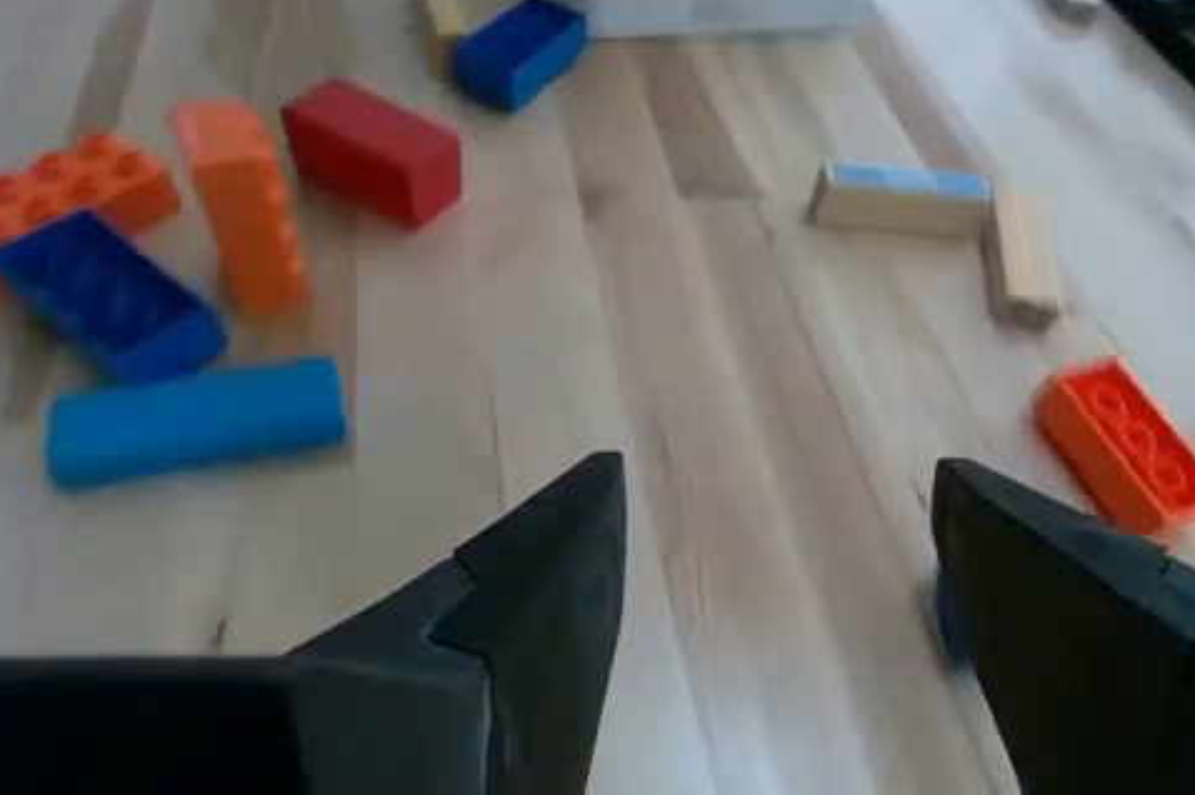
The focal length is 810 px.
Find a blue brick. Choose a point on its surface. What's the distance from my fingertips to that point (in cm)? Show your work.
Where the fingertips would meet: pixel (791, 488), depth ≈ 10.9 cm
Blue brick: pixel (523, 48), depth ≈ 36.4 cm
Ahead = object depth − fingertip depth = 36.4 − 10.9 = 25.5 cm
Right of the fingertips ≈ -9.6 cm
Down from the fingertips ≈ -15.5 cm
Distance = √(ahead² + right² + down²) = √(25.5² + (-9.6)² + (-15.5)²) = 31.3 cm
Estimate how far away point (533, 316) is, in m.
0.297
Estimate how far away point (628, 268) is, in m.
0.322
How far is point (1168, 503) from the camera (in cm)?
27.7
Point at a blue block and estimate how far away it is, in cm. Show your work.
Position in the image: (88, 283)
Edge pixels: (32, 233), (193, 371)
Apparent span = √((193 − 32)² + (371 − 233)²) = 212 px
True span ≈ 6.8 cm
Distance from the camera = focal length × true span / apparent span = 810 × 6.8 / 212 = 26.0 cm
